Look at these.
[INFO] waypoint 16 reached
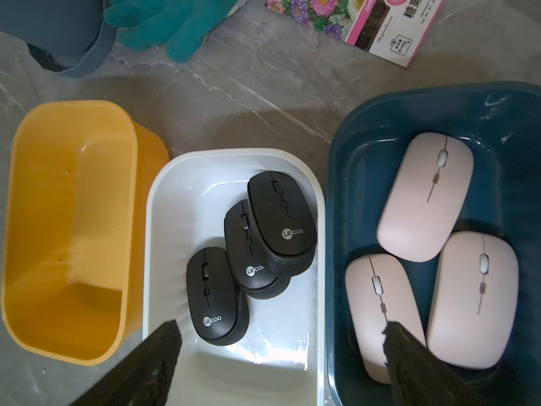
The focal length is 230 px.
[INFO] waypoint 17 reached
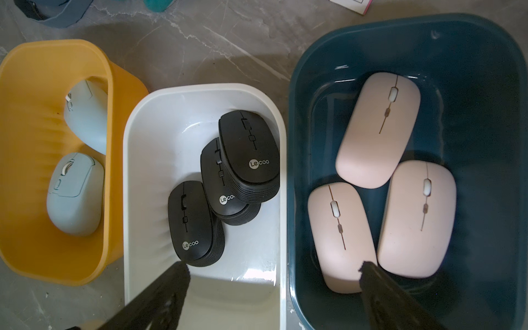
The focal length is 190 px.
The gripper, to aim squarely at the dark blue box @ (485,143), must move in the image up.
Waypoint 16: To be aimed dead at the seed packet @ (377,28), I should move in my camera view up.
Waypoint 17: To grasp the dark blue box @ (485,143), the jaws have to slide right.
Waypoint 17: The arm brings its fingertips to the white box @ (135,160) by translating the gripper 138 mm left, 7 mm up and 110 mm forward.
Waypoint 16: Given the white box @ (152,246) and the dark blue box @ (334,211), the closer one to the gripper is the dark blue box.
